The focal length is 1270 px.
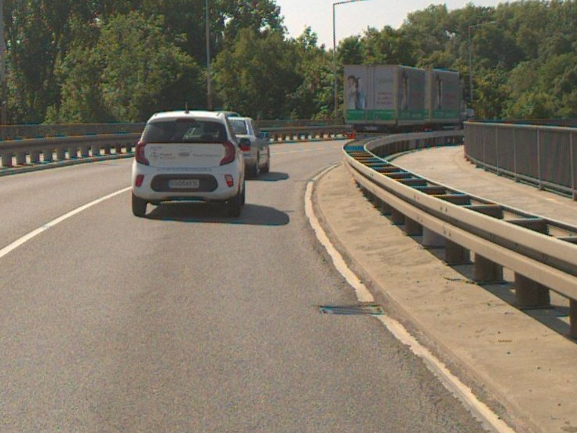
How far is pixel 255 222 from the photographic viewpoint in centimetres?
1762

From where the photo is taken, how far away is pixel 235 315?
31.7 ft

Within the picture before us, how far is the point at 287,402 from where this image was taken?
23.1 ft

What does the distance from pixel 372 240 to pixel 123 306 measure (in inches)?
199

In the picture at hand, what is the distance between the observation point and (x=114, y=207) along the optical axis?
19.9 m

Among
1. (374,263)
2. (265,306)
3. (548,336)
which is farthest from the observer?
(374,263)

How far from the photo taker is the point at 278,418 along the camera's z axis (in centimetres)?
650

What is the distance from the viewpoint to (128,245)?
14369 millimetres

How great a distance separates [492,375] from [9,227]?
10.0 metres

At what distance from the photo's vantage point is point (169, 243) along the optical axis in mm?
14749

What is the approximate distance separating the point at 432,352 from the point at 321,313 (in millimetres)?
1957

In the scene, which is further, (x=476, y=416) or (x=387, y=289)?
(x=387, y=289)

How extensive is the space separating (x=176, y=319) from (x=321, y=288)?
226 cm

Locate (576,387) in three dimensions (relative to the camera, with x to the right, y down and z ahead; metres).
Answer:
(1.49, 0.84, 6.99)

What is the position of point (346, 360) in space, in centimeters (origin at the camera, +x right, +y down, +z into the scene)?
(35, 86, 822)

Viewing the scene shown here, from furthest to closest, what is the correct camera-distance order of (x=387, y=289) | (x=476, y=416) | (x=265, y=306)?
(x=387, y=289) > (x=265, y=306) > (x=476, y=416)

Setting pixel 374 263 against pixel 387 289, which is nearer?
pixel 387 289

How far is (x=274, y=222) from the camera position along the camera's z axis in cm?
1778

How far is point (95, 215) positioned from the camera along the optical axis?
59.9 feet

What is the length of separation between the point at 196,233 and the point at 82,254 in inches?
104

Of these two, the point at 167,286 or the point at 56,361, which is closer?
the point at 56,361

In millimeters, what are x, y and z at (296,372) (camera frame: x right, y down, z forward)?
(37, 879, 7722)

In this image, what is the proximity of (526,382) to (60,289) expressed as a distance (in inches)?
193
